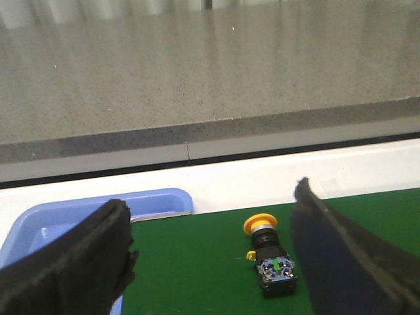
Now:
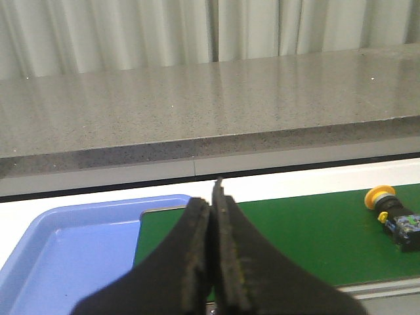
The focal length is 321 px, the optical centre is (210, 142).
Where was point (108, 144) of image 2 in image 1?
[91, 130]
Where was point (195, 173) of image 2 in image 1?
[189, 157]
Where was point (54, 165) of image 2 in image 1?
[33, 154]
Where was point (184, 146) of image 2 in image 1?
[176, 131]
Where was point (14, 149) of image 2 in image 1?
out of view
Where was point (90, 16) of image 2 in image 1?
out of view
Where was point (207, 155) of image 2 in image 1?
[201, 140]
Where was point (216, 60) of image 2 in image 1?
[210, 7]
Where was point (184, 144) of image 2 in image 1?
[176, 130]
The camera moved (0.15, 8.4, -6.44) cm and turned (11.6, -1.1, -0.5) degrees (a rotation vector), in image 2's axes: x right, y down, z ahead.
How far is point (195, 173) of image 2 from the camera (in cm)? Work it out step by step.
In image 1: (189, 157)
Lens distortion: small
Without the rotation = (189, 157) rotated by (-11.6, 1.1, 0.5) degrees = (194, 223)
Shift in y = 223 − 173 = 50 px
Pixels from centre = 223 − 142 = 81 px
Depth = (focal length × move down − pixels from centre × move ahead) / shift = (321 × 8.4 − 81 × (-6.44)) / 50 = (2696.4 − (-521.64)) / 50 = 3218.04 / 50 = 64.4 cm
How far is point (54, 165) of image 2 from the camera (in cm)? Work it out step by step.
In image 1: (33, 154)
Lens distortion: small
Without the rotation = (33, 154) rotated by (-11.6, 1.1, 0.5) degrees = (36, 218)
Shift in y = 218 − 165 = 53 px
Pixels from centre = 218 − 142 = 76 px
Depth = (focal length × move down − pixels from centre × move ahead) / shift = (321 × 8.4 − 76 × (-6.44)) / 53 = (2696.4 − (-489.44)) / 53 = 3185.84 / 53 = 60.1 cm
